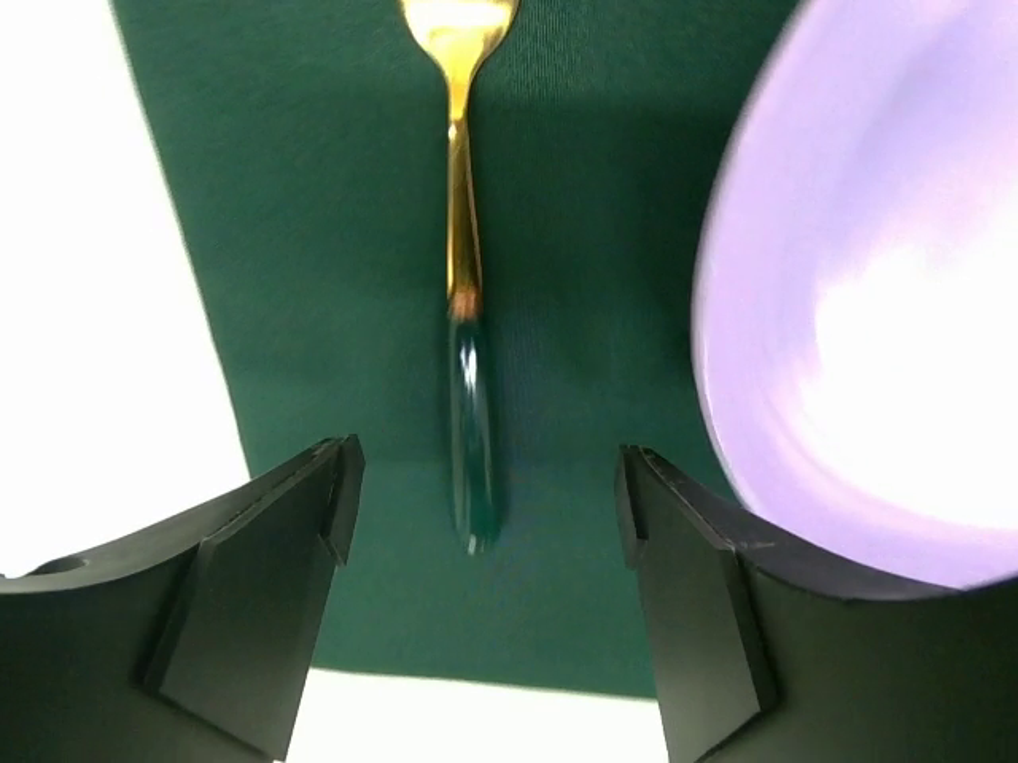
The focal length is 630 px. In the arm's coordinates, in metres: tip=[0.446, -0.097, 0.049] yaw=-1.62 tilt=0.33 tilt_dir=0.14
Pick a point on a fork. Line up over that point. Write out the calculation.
Fork: at (462, 302)
Where the gripper would land: (492, 405)
Error right in the image ≈ -0.007 m
Error up in the image ≈ 0.032 m
Image right, in the arm's axes = (cos(yaw), sin(yaw)) = (cos(-1.62), sin(-1.62)) = (-0.049, -0.999)
Image up, in the arm's axes = (-sin(yaw), cos(yaw)) = (0.999, -0.049)
Move = error right · image right + error up · image up = -0.007 · (-0.049, -0.999) + 0.032 · (0.999, -0.049) = (0.032, 0.005) m
New position = tip + move = (0.446, -0.097) + (0.032, 0.005) = (0.478, -0.092) m
Distance to move = √(0.032² + 0.005²) = 0.032 m
Lined up before the move (within 0.02 m)? 0.032 ≥ 0.02, so no
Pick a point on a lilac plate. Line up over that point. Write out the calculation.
Lilac plate: at (859, 318)
Where the gripper would land: (492, 405)
Error right in the image ≈ 0.086 m
Error up in the image ≈ 0.032 m
Image right, in the arm's axes = (cos(yaw), sin(yaw)) = (cos(-1.62), sin(-1.62)) = (-0.049, -0.999)
Image up, in the arm's axes = (-sin(yaw), cos(yaw)) = (0.999, -0.049)
Move = error right · image right + error up · image up = 0.086 · (-0.049, -0.999) + 0.032 · (0.999, -0.049) = (0.028, -0.087) m
New position = tip + move = (0.446, -0.097) + (0.028, -0.087) = (0.474, -0.184) m
Distance to move = √(0.028² + (-0.087)²) = 0.091 m
Lined up before the move (within 0.02 m)? 0.091 ≥ 0.02, so no
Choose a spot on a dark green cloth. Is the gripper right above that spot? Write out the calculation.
Dark green cloth: at (287, 237)
Where the gripper would land: (492, 405)
Error right in the image ≈ -0.048 m
Error up in the image ≈ 0.046 m
Image right, in the arm's axes = (cos(yaw), sin(yaw)) = (cos(-1.62), sin(-1.62)) = (-0.049, -0.999)
Image up, in the arm's axes = (-sin(yaw), cos(yaw)) = (0.999, -0.049)
Move = error right · image right + error up · image up = -0.048 · (-0.049, -0.999) + 0.046 · (0.999, -0.049) = (0.048, 0.046) m
New position = tip + move = (0.446, -0.097) + (0.048, 0.046) = (0.494, -0.051) m
Distance to move = √(0.048² + 0.046²) = 0.066 m
Lined up (within 0.02 m)? 0.066 ≥ 0.02, so no
